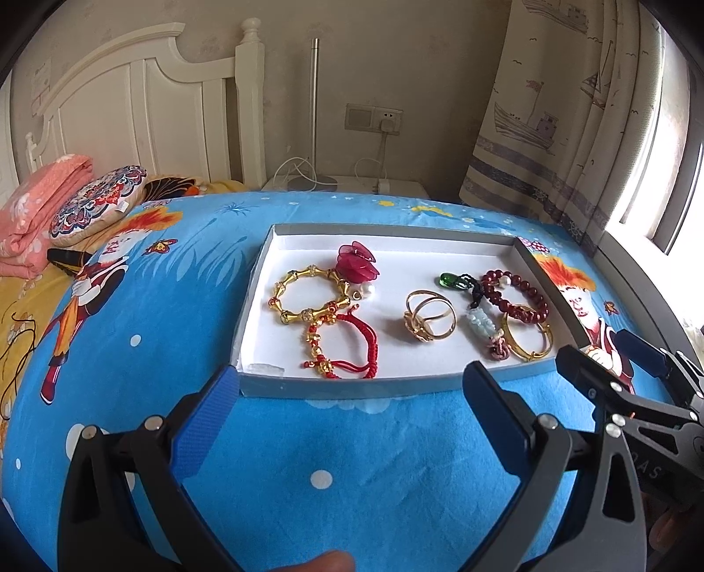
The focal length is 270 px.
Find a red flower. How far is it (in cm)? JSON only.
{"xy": [355, 267], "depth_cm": 22.9}
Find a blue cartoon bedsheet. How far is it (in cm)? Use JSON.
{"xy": [401, 483], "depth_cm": 12.9}
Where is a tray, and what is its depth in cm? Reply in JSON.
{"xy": [269, 352], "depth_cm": 18.7}
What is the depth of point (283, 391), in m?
0.155
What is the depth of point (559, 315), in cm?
21.5
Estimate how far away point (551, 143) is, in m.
0.436
